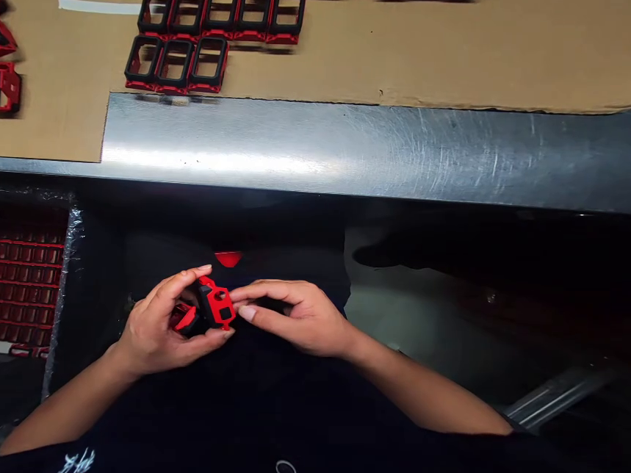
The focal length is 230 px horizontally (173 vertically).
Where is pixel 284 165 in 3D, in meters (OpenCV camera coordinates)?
(-0.029, -0.098, 0.252)

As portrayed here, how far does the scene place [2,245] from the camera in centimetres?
30.5

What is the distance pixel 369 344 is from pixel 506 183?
25.3 centimetres

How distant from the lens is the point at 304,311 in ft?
0.731

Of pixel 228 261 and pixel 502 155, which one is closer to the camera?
pixel 502 155

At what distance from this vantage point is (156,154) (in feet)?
0.654

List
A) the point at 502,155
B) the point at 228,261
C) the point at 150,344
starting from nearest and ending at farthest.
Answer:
1. the point at 150,344
2. the point at 502,155
3. the point at 228,261

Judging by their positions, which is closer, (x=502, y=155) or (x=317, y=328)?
(x=317, y=328)

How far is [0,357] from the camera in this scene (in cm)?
30.8

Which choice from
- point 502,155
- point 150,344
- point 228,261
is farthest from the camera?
point 228,261

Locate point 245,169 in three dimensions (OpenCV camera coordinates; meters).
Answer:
(-0.066, -0.093, 0.236)

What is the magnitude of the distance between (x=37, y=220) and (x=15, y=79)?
0.420 metres

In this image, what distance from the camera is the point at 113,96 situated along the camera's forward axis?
0.582ft

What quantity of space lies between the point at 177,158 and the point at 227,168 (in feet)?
0.182

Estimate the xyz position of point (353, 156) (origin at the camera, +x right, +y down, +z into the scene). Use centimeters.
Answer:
(3.5, -10.9, 27.8)

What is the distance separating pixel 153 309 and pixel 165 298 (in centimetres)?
1.7

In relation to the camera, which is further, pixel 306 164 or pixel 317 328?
pixel 306 164

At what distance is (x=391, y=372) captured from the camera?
26.4 centimetres

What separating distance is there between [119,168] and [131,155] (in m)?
0.022

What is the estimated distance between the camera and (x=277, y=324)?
0.201 meters

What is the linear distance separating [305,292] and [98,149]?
11.15 inches

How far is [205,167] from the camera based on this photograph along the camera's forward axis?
220mm

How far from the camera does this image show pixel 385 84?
0.924 feet
